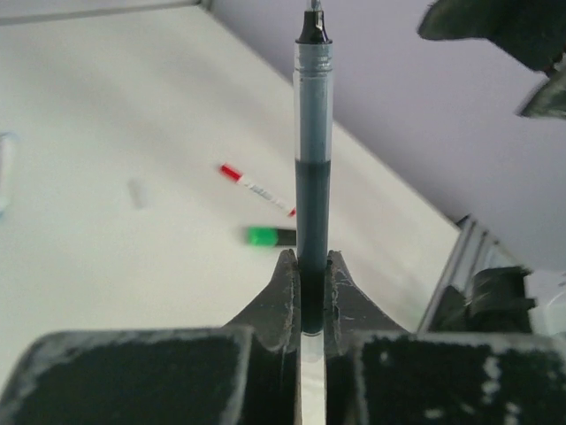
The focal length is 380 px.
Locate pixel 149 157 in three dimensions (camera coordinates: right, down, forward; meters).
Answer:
(-0.173, -0.072, 0.514)

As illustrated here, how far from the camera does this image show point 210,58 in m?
0.702

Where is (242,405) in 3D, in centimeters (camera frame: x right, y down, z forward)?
(-0.3, 1.6, 3.3)

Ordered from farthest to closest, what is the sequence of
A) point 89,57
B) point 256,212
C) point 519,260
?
point 519,260 > point 89,57 > point 256,212

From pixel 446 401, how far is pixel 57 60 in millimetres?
654

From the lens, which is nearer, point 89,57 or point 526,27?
point 526,27

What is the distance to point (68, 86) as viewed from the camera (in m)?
0.532

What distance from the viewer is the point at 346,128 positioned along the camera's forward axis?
800 millimetres

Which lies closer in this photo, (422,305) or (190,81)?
(422,305)

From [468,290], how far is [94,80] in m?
0.656

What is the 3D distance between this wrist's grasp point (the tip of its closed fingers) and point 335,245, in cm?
40.7

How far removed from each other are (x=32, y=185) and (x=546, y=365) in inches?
19.46

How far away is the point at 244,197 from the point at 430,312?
1.047ft

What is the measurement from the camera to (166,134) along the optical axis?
1.805 ft

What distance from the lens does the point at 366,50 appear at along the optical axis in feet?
2.293

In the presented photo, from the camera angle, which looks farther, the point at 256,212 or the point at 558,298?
the point at 256,212

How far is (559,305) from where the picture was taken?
380 mm

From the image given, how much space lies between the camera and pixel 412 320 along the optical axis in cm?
52.3

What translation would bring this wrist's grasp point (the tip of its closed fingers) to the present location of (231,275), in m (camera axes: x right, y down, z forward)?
(-0.073, 0.056, 0.307)

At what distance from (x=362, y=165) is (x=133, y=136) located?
0.385 m

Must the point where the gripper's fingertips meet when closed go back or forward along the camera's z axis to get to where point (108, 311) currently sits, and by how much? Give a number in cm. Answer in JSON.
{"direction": "forward", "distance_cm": 23.3}

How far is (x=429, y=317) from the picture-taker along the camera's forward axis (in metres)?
0.536

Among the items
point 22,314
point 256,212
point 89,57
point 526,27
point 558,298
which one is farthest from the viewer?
point 89,57

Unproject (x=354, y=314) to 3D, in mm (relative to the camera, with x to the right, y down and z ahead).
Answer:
(16, 23, 84)

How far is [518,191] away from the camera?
66.4cm

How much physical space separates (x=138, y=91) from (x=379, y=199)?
1.375 ft

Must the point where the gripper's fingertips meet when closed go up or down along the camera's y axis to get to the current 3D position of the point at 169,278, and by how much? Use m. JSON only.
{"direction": "down", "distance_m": 0.053}
